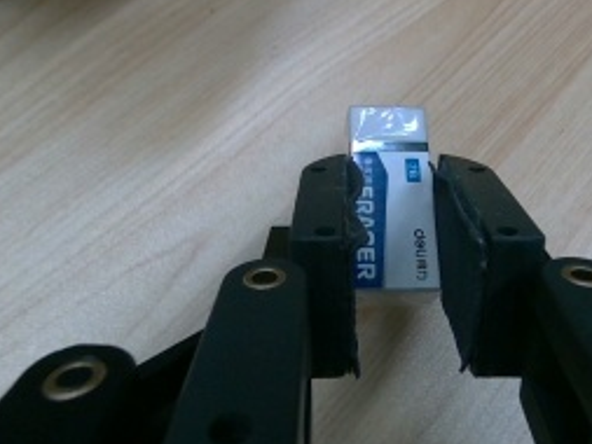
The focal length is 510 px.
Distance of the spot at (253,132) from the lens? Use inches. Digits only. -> 5.4
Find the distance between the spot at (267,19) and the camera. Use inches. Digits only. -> 6.1
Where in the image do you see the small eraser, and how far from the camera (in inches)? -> (394,206), 4.2 in
